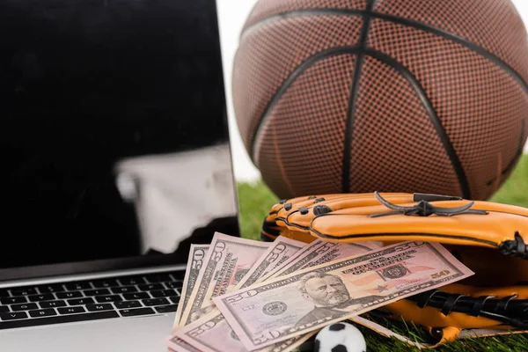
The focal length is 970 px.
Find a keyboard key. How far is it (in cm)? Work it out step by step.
Pixel: (135, 311)
Opposite edges: (120, 312), (154, 311)
Size in pixels = sqrt((154 - 120)**2 + (312 - 311)**2) = 34 px
True size ~ 1.7 cm
Depth = focal length * true size / size in pixels = 970 * 1.7 / 34 = 48.5 cm
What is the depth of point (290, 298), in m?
0.452
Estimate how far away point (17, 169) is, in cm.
53.7
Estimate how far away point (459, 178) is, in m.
0.573
